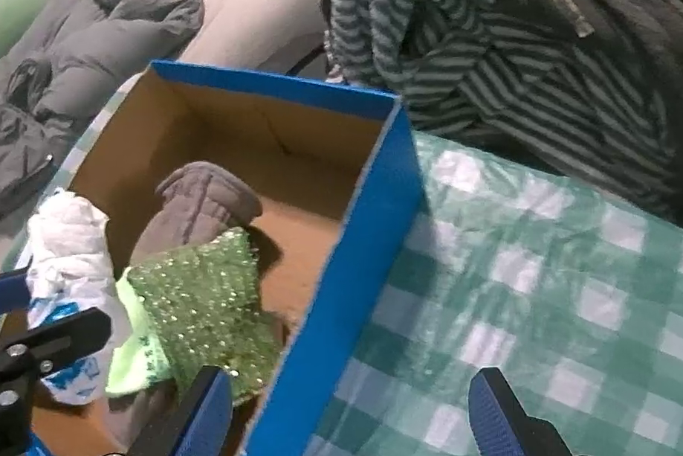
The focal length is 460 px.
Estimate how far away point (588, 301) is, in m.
0.29
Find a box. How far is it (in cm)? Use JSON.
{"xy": [325, 154], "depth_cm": 34.8}
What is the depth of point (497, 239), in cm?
31.8
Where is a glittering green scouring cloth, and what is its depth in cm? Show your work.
Location: (198, 294)
Endpoints: (184, 246), (238, 400)
Apparent size = sqrt((238 - 184)^2 + (400 - 246)^2) = 163 px
Physical size ≈ 10.3 cm
Depth = focal length * physical size / apparent size = 460 * 10.3 / 163 = 29.1 cm
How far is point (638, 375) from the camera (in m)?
0.26
